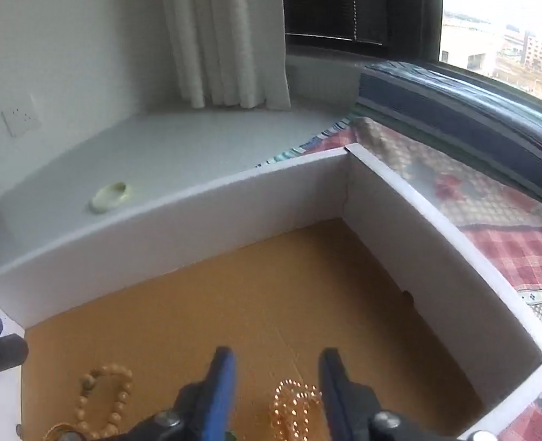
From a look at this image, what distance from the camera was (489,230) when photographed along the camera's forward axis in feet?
1.251

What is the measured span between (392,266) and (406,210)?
0.249 ft

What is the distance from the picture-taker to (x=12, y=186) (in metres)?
0.684

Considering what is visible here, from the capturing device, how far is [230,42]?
2.210 feet

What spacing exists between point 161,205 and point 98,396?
0.202 m

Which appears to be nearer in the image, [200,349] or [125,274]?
[200,349]

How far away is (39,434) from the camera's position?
22.0 cm

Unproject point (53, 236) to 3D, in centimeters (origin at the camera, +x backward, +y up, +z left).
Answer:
(-48.1, -1.5, 37.4)

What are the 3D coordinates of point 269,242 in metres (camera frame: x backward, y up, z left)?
(-0.397, -0.026, 0.002)

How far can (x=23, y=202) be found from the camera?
1.974ft

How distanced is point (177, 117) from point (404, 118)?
527 millimetres

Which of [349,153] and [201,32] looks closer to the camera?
[349,153]

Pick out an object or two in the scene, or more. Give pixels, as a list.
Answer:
- wooden bead bracelet (107, 403)
- amber bead strand (295, 413)

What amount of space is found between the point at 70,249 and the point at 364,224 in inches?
12.85

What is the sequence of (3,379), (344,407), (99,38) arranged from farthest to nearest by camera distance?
(99,38) > (3,379) > (344,407)

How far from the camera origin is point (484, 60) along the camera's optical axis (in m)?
0.527

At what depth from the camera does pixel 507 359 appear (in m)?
0.189

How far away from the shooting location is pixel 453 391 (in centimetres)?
23.4
